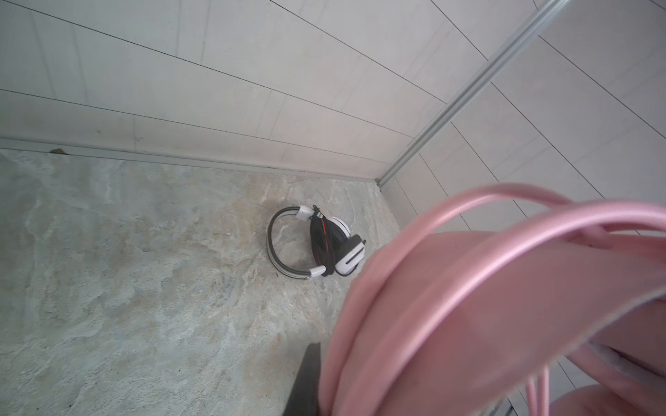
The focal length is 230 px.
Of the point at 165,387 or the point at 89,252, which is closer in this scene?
the point at 165,387

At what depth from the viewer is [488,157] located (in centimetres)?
68.4

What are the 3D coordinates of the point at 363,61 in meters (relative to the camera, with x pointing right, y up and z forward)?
(0.092, 0.334, 0.520)

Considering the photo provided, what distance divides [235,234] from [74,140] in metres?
0.33

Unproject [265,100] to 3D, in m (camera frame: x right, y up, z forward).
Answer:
(-0.125, 0.249, 0.514)

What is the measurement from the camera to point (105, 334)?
0.32m

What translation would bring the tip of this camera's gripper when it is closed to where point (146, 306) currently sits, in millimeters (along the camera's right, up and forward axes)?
(-268, -71, 263)

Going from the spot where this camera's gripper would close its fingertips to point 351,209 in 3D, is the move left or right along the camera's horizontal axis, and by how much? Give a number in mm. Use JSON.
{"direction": "right", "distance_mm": 97}

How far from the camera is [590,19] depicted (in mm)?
523

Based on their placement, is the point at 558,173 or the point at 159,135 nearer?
the point at 159,135

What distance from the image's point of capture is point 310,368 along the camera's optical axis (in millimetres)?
78

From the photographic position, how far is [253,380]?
38.0 cm

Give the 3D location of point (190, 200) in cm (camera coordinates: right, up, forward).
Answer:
(-27.2, 4.0, 48.3)

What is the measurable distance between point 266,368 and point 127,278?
0.858 feet

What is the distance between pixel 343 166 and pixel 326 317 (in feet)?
1.63

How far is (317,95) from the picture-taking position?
55.1 cm

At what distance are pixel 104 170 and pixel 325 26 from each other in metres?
0.48

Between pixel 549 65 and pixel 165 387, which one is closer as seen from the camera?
pixel 165 387

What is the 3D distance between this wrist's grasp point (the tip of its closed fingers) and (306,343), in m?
0.40

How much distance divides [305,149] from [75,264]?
52.9cm

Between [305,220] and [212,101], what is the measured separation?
0.33 m

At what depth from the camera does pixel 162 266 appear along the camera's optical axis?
396 millimetres

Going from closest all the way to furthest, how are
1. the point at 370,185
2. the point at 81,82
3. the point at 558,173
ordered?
the point at 81,82, the point at 558,173, the point at 370,185

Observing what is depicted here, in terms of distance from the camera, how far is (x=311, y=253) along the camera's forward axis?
57.6cm

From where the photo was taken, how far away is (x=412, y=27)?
49.5 cm

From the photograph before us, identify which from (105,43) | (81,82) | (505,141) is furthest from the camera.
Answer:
(505,141)

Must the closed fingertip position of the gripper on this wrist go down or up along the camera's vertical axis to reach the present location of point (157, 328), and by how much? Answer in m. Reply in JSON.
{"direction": "down", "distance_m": 0.100}
